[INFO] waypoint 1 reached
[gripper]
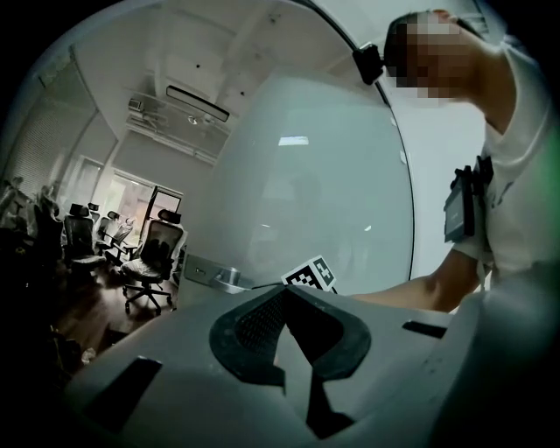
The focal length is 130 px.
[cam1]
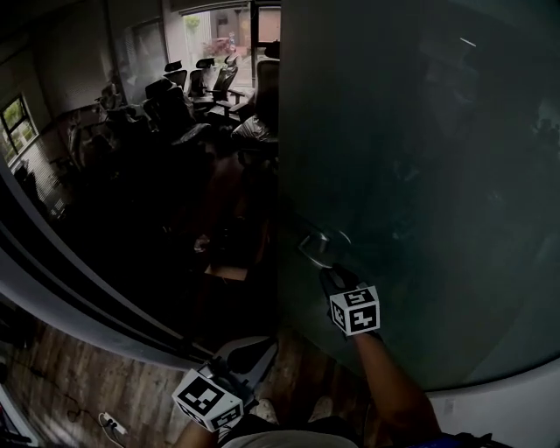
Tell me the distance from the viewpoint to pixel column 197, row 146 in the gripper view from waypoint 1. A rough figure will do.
8 ft
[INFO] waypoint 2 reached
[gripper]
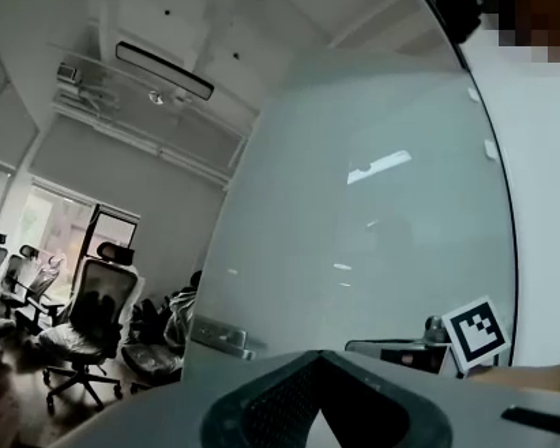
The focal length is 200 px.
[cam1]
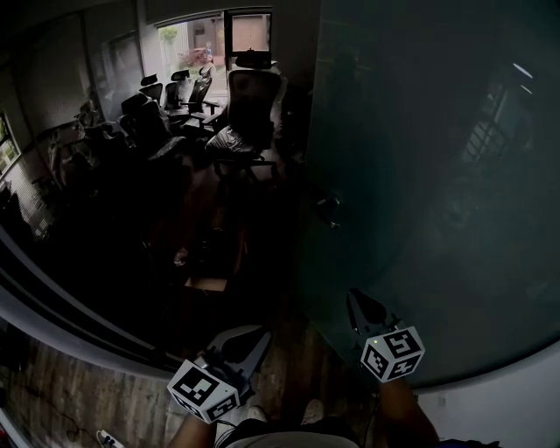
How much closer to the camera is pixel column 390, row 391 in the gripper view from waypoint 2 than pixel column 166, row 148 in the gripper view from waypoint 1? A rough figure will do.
7 ft
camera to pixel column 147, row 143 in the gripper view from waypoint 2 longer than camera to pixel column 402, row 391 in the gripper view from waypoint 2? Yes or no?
yes
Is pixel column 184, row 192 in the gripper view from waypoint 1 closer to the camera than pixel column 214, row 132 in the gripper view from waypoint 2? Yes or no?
yes
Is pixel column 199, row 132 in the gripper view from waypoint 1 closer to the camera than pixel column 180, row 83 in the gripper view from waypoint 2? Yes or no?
no
